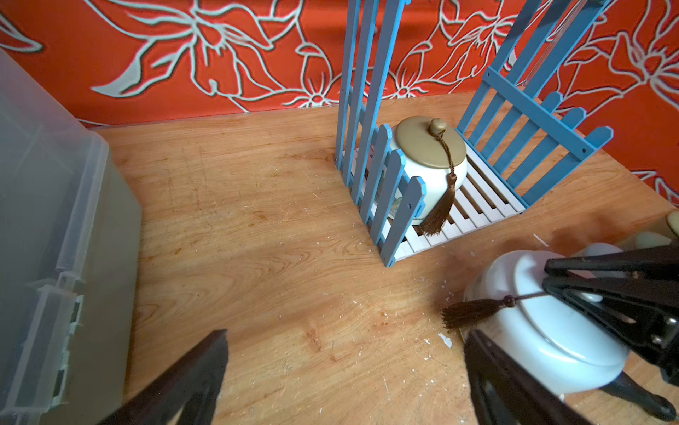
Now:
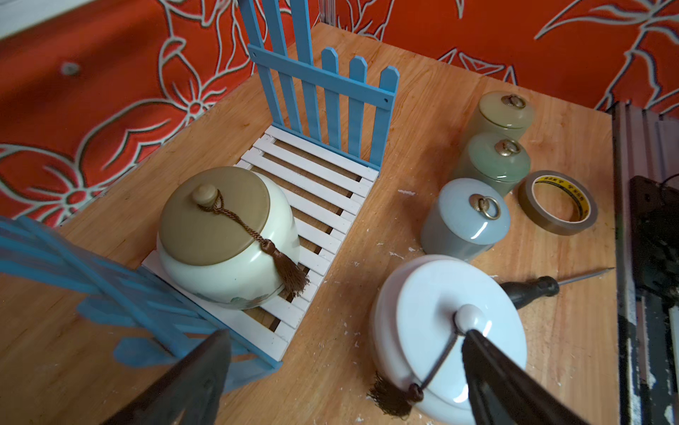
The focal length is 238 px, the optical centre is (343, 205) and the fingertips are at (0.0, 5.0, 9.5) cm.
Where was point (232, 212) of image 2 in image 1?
[446, 144]
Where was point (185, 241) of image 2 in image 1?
[410, 141]
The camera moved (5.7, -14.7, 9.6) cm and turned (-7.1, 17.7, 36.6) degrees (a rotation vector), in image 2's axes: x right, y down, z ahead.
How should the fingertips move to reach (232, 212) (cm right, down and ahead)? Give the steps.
Same point in image 1: (446, 144)
Lens distortion: small
With the camera's turn undone = (446, 144) rotated by (7.1, -17.7, -36.6) degrees = (310, 90)
Shift in y = 90 - 212 = -122 px
Pixels from centre = 90 - 205 = -115 px
Depth = (focal length · move down - pixels from centre · move ahead) / shift = (238 · (-14.7) - (-115) · 9.6) / (-122) = (-3498.6 - (-1104)) / (-122) = -2394.6 / (-122) = 19.6 cm
Right of the camera = (x - centre x) · depth / focal length = (232 - 343) · 19.6 / 238 = -9.1 cm
Down from the camera = (y - centre y) · depth / focal length = (212 - 205) · 19.6 / 238 = 0.6 cm
Offset = (right, down, depth) - fingertips = (-9.1, 0.6, 19.6) - (0.0, 5.0, 9.5) = (-9.1, -4.4, 10.1) cm
Would closing now pinch that exact spot? no
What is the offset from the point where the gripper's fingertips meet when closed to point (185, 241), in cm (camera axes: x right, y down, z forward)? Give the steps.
Same point in image 1: (410, 141)
Lens distortion: small
With the camera's turn undone = (410, 141) rotated by (7.1, -17.7, -36.6) degrees = (279, 105)
Shift in y = 105 - 241 = -136 px
Pixels from centre = 105 - 205 = -100 px
Depth = (focal length · move down - pixels from centre · move ahead) / shift = (238 · (-14.7) - (-100) · 9.6) / (-136) = (-3498.6 - (-960)) / (-136) = -2538.6 / (-136) = 18.7 cm
Right of the camera ≈ -12.4 cm
Down from the camera ≈ 2.6 cm
Offset = (right, down, depth) - fingertips = (-12.4, 2.6, 18.7) - (0.0, 5.0, 9.5) = (-12.4, -2.4, 9.2) cm
Would closing now pinch that exact spot? no
